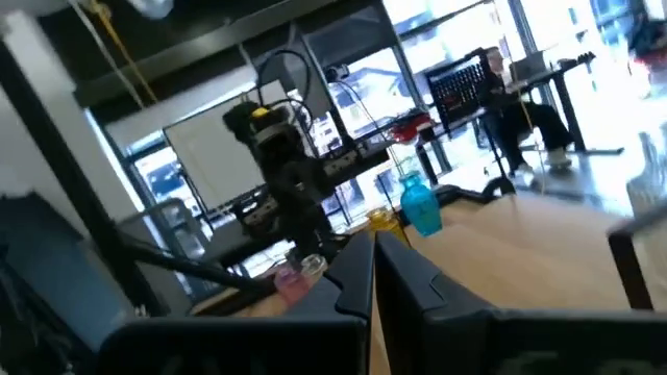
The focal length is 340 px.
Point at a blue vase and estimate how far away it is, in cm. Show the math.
Pixel: (420, 207)
Endpoints: (406, 213), (433, 194)
Size in pixels = sqrt((433 - 406)**2 + (213 - 194)**2) = 33 px
Real size ~ 6.5 cm
Distance from the camera = focal length * real size / size in pixels = 340 * 6.5 / 33 = 67.0 cm
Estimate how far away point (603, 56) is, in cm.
391.9
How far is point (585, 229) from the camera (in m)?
0.390
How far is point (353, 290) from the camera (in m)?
0.066
